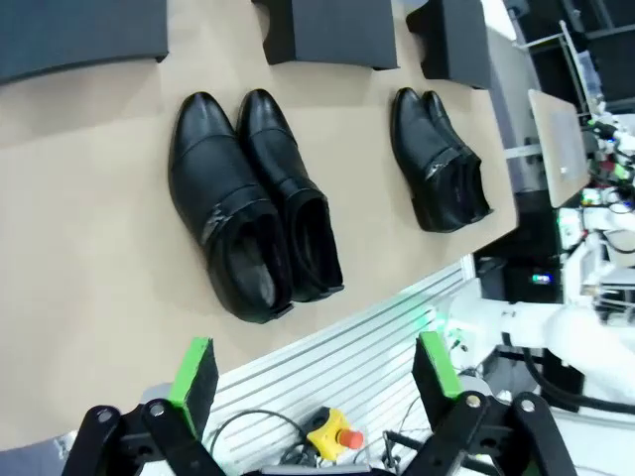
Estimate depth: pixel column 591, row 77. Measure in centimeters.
311.6 cm
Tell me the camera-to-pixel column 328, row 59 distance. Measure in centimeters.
45.8 cm
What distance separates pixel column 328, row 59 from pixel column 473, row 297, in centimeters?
76.3 cm
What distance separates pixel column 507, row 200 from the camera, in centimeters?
89.6 cm
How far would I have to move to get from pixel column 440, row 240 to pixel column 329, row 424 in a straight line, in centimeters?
41.3 cm
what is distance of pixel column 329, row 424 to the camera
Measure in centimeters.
61.0 cm
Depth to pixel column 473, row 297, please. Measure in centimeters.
94.1 cm
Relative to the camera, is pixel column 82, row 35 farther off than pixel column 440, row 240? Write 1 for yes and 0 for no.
0
